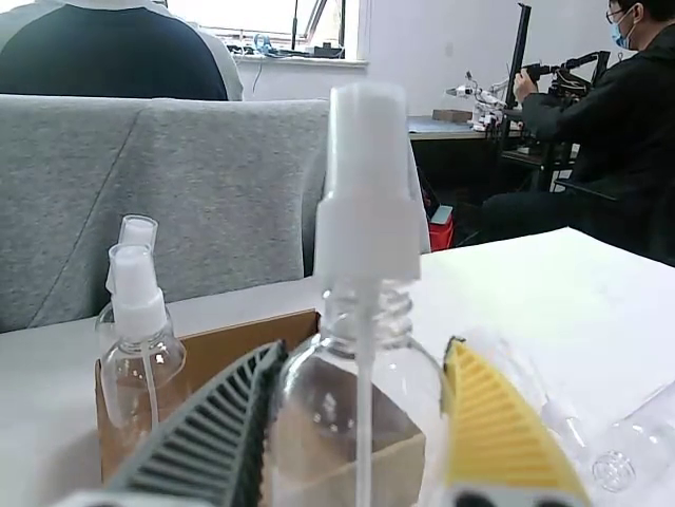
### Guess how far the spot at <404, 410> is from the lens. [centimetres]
The spot at <404, 410> is at a depth of 9.4 cm.

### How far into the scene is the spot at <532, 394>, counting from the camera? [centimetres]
The depth of the spot at <532, 394> is 36.8 cm.

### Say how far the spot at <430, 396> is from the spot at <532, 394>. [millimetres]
The distance separating the spot at <430, 396> and the spot at <532, 394> is roughly 311 mm.

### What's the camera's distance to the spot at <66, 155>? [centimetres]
The camera sees the spot at <66, 155> at a depth of 38.8 cm.

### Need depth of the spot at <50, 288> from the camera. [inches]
Relative to the camera, the spot at <50, 288> sits at a depth of 17.1 in.

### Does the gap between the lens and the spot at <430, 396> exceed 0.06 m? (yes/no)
yes

